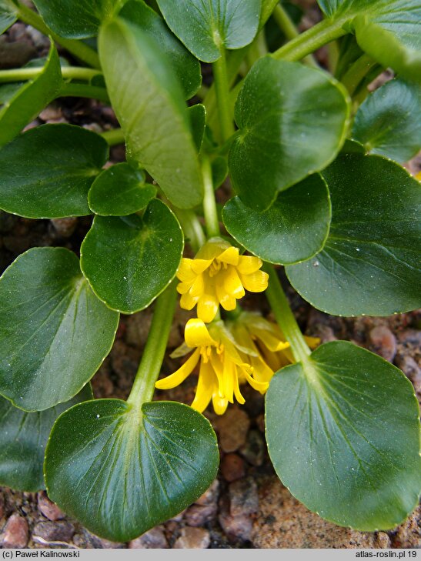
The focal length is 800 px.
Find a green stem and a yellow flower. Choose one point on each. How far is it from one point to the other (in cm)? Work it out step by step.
Green stem: at (155, 347), depth ≈ 19.8 cm
Yellow flower: at (215, 367), depth ≈ 18.7 cm
Offset across the image ≈ 1.6 cm
Depth offset = 19.8 − 18.7 = 1.1 cm
Distance = √(offset across the image² + depth offset²) = √(1.6² + 1.1²) = 1.9 cm
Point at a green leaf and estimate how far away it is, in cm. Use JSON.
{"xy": [152, 111], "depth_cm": 15.2}
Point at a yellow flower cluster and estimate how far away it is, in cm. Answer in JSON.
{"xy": [229, 338], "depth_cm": 18.7}
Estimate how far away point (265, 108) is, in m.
0.168
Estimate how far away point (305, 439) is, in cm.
18.6
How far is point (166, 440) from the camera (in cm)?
18.6
